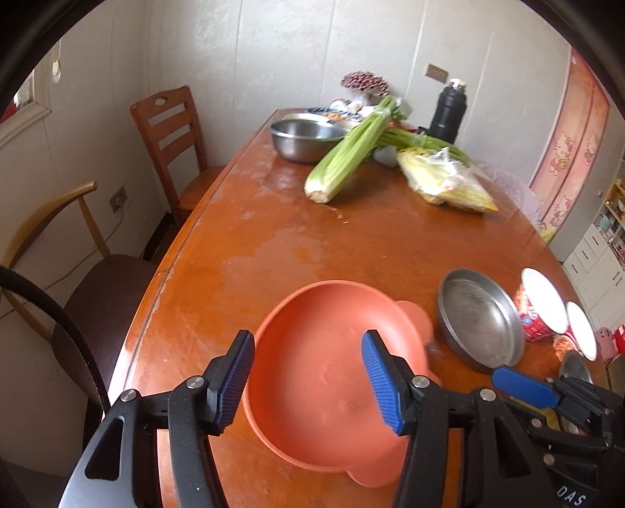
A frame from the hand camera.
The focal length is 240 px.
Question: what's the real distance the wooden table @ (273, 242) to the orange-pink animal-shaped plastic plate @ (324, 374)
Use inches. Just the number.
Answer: 6.5

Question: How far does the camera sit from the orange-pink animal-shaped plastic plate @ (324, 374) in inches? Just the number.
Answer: 7.1

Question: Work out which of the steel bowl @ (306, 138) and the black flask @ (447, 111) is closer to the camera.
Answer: steel bowl

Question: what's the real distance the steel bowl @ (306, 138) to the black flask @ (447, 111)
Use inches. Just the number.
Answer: 21.3

